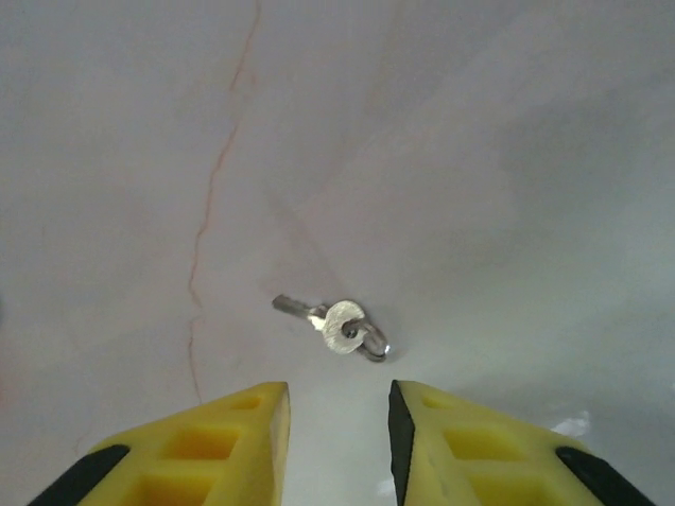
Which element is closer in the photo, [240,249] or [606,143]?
[606,143]

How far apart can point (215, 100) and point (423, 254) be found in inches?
3.23

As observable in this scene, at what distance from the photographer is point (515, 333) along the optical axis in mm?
107

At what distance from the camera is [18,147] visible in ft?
0.613

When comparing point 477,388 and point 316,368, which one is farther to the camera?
point 316,368

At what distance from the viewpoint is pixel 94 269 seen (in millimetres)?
180

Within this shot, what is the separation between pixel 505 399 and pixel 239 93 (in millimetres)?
118

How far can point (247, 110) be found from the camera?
12.9 cm

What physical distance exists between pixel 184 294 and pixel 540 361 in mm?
123

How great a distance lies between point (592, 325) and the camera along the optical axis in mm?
99

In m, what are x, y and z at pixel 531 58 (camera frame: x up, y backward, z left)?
(0.044, -0.093, -0.044)

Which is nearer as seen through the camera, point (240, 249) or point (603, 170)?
point (603, 170)

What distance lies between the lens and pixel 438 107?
10.4 cm

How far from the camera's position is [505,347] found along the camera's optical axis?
0.358 ft

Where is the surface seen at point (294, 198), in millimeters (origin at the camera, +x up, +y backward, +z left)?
(17, -128, 13)

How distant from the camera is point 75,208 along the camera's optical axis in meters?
0.177

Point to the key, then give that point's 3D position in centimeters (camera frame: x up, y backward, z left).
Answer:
(332,324), at (-2.2, -13.1, 0.2)

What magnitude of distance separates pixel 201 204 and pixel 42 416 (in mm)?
179
